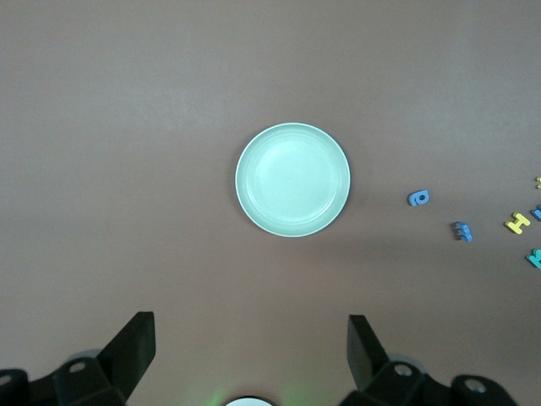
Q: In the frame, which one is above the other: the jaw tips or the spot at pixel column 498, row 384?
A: the jaw tips
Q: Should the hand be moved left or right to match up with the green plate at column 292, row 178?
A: right
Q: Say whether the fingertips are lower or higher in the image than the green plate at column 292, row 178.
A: lower
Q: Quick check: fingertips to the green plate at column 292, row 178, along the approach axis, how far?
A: 17.1 inches
